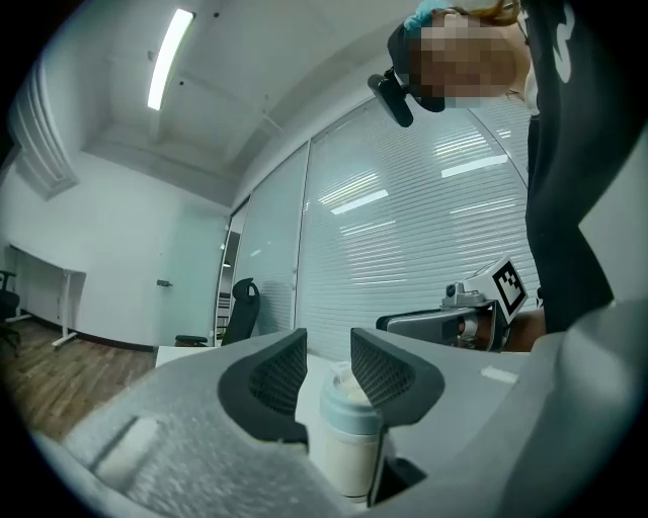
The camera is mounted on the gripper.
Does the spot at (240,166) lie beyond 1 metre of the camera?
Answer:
Yep
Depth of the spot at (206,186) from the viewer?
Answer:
The camera is separated from the spot at (206,186) by 219.1 centimetres.
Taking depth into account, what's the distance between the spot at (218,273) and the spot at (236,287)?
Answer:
The vector from the spot at (218,273) to the spot at (236,287) has a length of 160.5 centimetres.
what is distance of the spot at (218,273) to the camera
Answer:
Along the camera's viewing axis, the spot at (218,273) is 220.7 centimetres out.
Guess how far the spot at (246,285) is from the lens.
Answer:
The camera is separated from the spot at (246,285) by 99.1 centimetres.
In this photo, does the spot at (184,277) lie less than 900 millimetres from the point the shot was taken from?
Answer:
Nope
